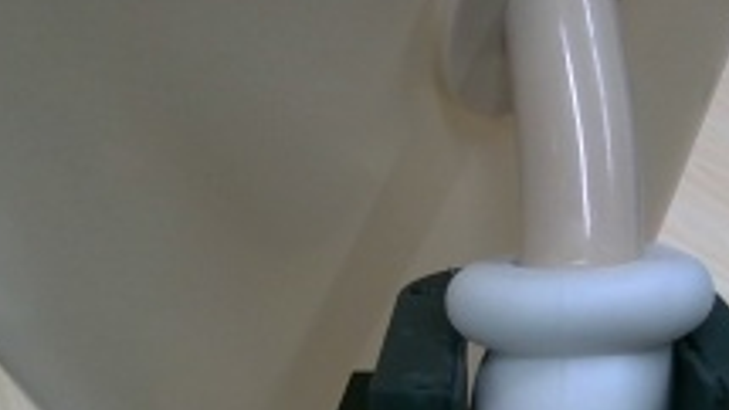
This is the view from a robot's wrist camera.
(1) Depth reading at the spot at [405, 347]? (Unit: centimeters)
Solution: 8.1 cm or so.
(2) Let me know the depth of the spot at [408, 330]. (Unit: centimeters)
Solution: About 8.5 cm from the camera.
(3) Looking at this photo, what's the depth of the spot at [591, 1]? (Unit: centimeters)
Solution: Looks like 8.4 cm.
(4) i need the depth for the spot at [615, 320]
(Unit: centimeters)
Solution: About 7.3 cm from the camera.
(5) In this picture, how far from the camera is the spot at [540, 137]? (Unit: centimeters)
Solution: It's 8.2 cm away.
